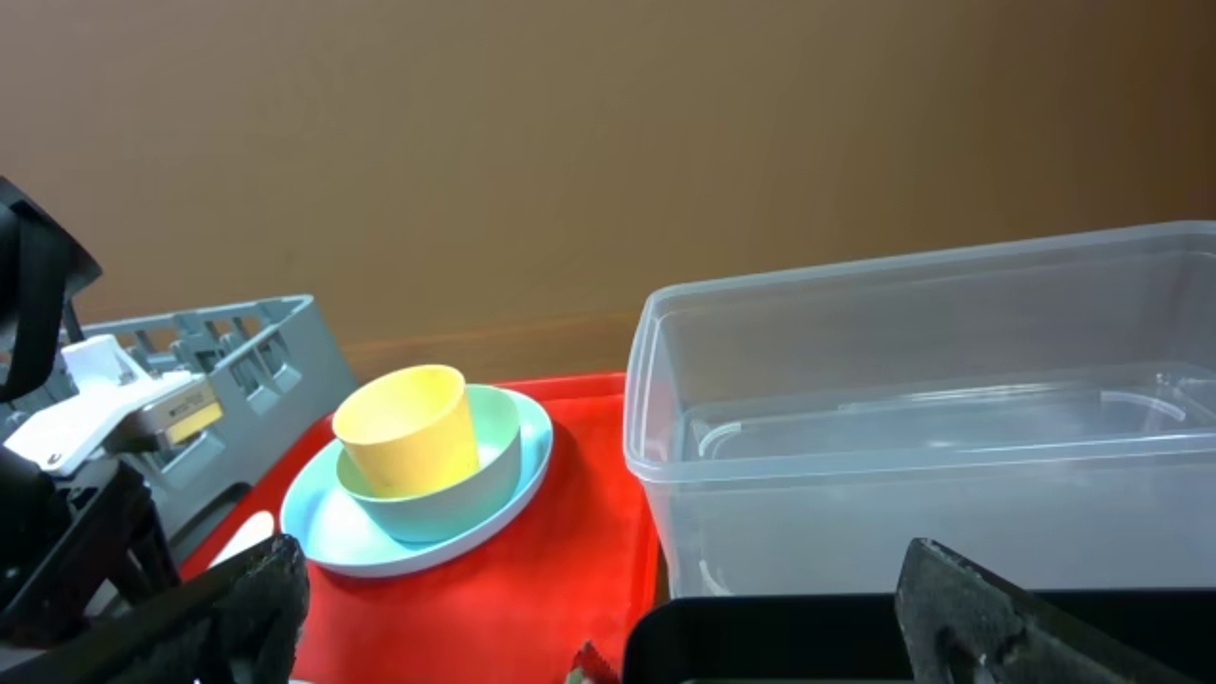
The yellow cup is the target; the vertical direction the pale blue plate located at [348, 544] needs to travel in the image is up.
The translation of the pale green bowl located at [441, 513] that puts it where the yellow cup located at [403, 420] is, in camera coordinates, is 1 inch to the left, 2 inches up and 0 inches forward.
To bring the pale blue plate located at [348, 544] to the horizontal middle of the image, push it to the right.
